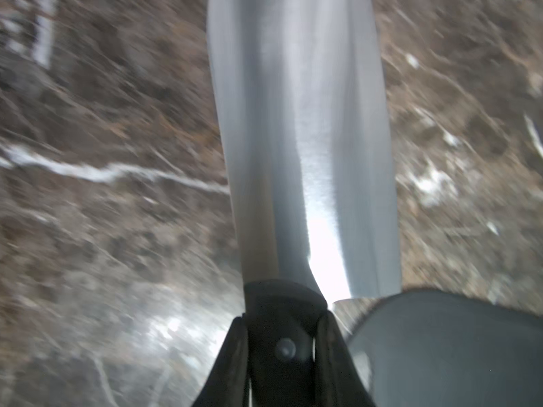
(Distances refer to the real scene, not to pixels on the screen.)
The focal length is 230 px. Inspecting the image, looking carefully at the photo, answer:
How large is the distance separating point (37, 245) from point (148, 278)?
0.219 feet

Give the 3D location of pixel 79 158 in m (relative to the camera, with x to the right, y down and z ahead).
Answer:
(-0.116, -0.025, 0.139)

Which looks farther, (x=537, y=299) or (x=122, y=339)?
(x=537, y=299)

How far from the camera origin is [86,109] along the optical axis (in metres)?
0.137

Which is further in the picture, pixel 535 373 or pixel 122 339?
pixel 535 373

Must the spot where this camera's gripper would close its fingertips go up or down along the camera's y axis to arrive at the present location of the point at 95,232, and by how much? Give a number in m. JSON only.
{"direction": "up", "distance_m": 0.032}

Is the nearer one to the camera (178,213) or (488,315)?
(178,213)

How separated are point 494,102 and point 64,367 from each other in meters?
0.342

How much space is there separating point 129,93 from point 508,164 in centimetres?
27.4

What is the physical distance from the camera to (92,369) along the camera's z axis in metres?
0.149

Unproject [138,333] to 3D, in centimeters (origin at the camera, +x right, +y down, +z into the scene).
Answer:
(-8.6, 7.9, 15.1)

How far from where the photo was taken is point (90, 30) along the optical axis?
13.4 cm

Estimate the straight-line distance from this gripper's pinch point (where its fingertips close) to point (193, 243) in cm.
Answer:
7.9

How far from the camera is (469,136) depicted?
0.547ft

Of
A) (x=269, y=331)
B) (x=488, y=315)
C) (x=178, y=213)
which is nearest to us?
(x=269, y=331)

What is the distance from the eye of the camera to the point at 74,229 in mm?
142

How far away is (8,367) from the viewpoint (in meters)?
0.143

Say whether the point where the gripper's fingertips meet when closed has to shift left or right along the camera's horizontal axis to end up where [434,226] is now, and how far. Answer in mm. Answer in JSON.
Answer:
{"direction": "right", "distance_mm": 121}

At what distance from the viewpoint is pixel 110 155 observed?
141 millimetres

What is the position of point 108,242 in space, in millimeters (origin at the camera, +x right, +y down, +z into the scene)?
(-102, 23, 144)

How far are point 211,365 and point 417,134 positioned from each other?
0.685ft

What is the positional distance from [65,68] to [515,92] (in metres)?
0.308

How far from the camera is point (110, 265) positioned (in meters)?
0.146

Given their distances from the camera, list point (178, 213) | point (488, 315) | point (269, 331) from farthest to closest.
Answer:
point (488, 315) → point (178, 213) → point (269, 331)

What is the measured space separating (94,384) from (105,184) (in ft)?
0.398

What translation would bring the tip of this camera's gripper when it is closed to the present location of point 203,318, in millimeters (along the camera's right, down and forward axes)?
(-47, 24, 59)

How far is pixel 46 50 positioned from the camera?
0.132m
